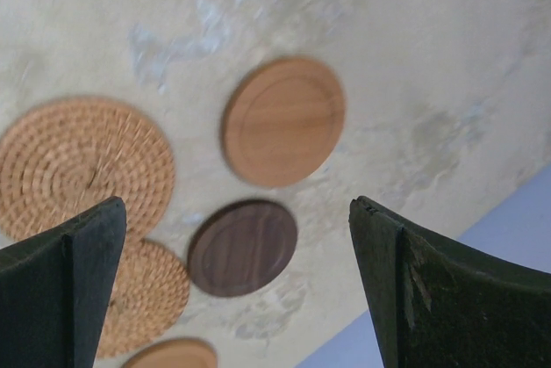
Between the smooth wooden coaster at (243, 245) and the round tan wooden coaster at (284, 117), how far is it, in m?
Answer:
Measured in 3D, the distance from the round tan wooden coaster at (284, 117) to the smooth wooden coaster at (243, 245) is 0.101 meters.
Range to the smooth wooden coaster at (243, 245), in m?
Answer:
The camera is separated from the smooth wooden coaster at (243, 245) by 0.284 meters.
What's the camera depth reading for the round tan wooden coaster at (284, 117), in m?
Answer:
Measured from the camera, the round tan wooden coaster at (284, 117) is 0.247 meters away.
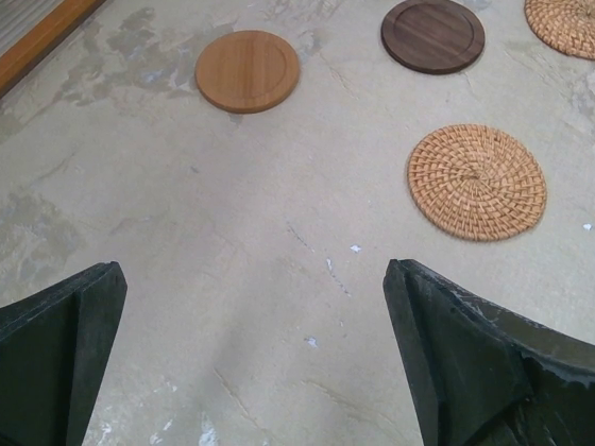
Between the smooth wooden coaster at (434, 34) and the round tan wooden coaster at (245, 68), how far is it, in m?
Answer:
Measured in 3D, the distance from the round tan wooden coaster at (245, 68) to the smooth wooden coaster at (434, 34) is 0.169 meters.
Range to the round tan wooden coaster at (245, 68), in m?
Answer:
The camera is separated from the round tan wooden coaster at (245, 68) by 0.395 meters.
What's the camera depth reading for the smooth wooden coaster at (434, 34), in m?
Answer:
Measured from the camera, the smooth wooden coaster at (434, 34) is 0.402 meters away.
